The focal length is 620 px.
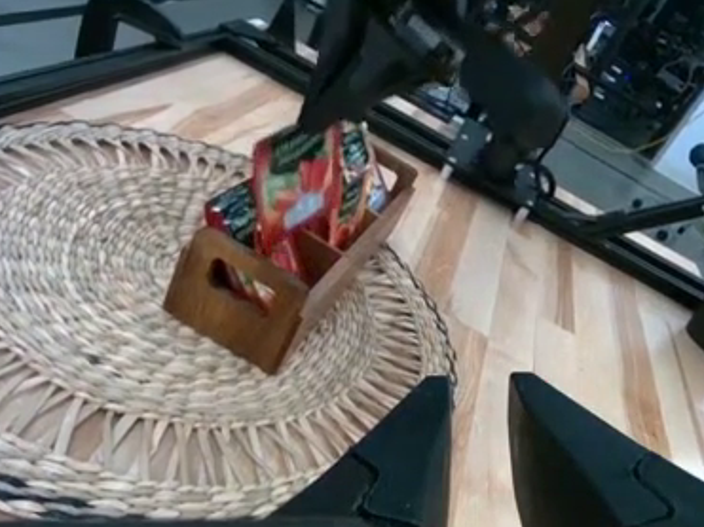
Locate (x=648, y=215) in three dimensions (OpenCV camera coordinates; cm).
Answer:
(37.3, -6.2, 74.1)

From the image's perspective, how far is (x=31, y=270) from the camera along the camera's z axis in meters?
0.368

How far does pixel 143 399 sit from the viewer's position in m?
0.328

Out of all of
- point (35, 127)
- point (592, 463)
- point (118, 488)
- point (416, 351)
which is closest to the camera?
point (592, 463)

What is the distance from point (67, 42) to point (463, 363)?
262.5 cm

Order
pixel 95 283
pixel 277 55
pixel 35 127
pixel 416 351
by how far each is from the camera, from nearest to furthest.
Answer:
pixel 95 283, pixel 416 351, pixel 35 127, pixel 277 55

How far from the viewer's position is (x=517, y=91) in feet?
0.861

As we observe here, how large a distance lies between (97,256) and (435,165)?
1.543 feet

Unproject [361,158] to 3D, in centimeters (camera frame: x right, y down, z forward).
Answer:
(0.8, -7.3, 43.8)

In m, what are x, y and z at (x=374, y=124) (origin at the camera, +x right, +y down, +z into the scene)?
(0.031, -0.174, 0.785)

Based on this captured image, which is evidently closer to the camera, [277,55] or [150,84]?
[150,84]

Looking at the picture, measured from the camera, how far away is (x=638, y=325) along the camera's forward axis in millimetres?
650

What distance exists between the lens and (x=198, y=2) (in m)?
3.661

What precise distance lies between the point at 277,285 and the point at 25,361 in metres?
0.128

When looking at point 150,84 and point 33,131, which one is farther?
point 150,84

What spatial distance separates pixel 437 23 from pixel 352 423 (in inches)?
8.89

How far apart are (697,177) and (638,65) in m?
0.849

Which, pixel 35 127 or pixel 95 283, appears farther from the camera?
pixel 35 127

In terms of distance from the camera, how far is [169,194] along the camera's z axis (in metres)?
0.484

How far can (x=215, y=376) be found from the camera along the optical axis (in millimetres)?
357

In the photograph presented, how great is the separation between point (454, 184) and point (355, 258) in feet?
1.155

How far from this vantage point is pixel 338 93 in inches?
12.60

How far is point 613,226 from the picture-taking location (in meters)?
0.764
